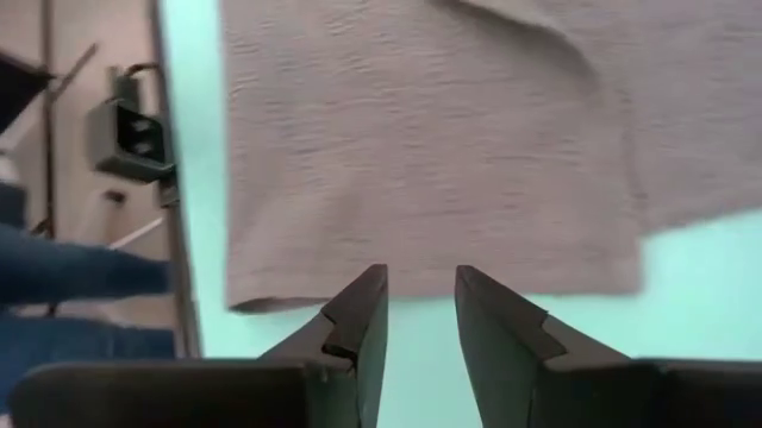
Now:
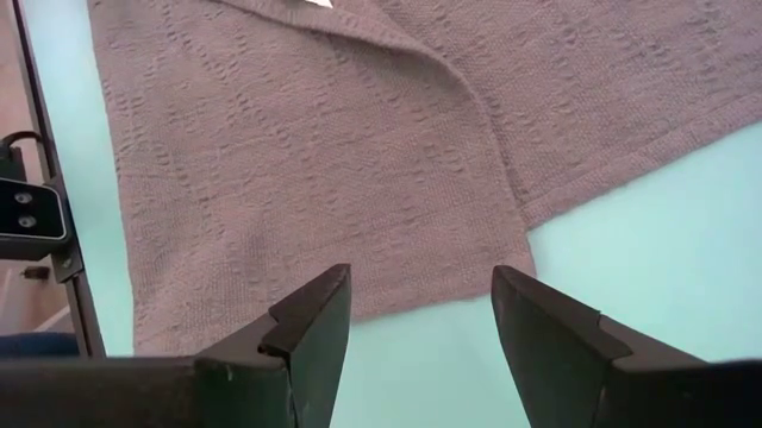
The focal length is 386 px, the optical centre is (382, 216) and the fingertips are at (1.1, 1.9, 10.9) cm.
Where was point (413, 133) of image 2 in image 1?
[530, 117]
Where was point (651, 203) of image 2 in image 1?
out of view
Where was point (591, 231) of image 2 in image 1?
[713, 247]
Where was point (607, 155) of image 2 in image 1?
[747, 172]
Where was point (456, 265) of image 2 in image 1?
[553, 259]
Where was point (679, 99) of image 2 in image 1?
out of view
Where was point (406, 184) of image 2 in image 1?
[514, 169]
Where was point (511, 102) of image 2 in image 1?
[646, 99]
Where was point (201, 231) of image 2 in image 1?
[299, 181]
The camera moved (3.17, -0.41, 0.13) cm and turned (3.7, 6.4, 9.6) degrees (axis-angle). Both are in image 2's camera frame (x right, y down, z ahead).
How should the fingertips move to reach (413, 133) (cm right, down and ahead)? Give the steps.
In image 1: (530, 117)
Lens distortion: small
With the camera's turn undone = (530, 117) rotated by (-3.7, -6.4, -9.6) degrees = (465, 127)
Parallax in x = 465 - 413 = 52 px
Pixels from centre = 465 - 382 = 83 px
Depth = (focal length * move right - pixels from centre * move ahead) / parallax = (386 * 3.17 - 83 * 0.13) / 52 = (1223.62 - 10.79) / 52 = 1212.83 / 52 = 23.3 cm
Right of the camera = (x - centre x) * depth / focal length = (413 - 382) * 23.3 / 386 = 1.9 cm
Down from the camera = (y - centre y) * depth / focal length = (133 - 216) * 23.3 / 386 = -5.0 cm
Offset = (right, down, depth) - fingertips = (1.9, -5.0, 23.3) - (1.1, 1.9, 10.9) = (0.8, -6.9, 12.4) cm
If I closed now, would that point be between the fingertips? no
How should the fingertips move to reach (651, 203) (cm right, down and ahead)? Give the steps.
In image 1: out of view, so can't triangulate
Depth by eye ~ 19.4 cm
Right of the camera ~ 13.7 cm
Down from the camera ~ -0.6 cm
Offset = (right, down, depth) - fingertips = (13.7, -0.6, 19.4) - (1.1, 1.9, 10.9) = (12.6, -2.5, 8.5) cm
If I closed now, would that point be between the fingertips? no
